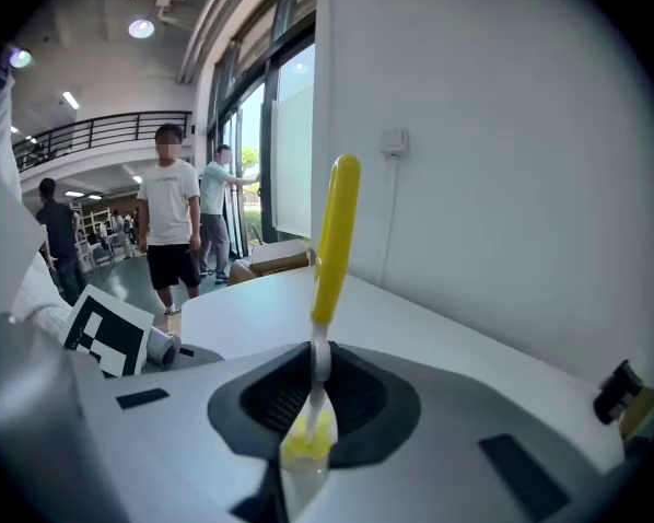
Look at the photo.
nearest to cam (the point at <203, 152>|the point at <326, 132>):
the point at <326, 132>
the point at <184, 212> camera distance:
1007 mm
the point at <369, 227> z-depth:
592 mm
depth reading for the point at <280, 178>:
1380 mm
